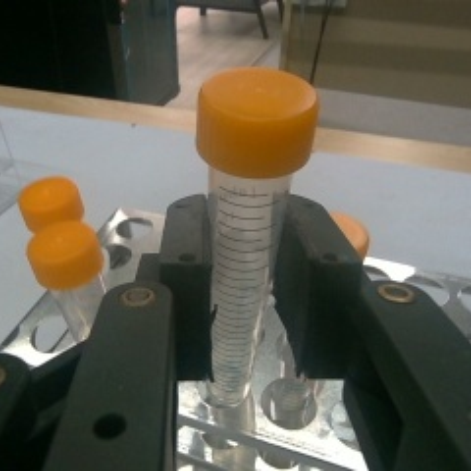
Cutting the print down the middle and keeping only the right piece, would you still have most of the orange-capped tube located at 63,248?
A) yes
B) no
B
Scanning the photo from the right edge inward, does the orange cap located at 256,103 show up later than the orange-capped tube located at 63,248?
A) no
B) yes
A
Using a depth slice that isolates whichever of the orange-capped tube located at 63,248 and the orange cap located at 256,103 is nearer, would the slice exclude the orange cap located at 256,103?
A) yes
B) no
B
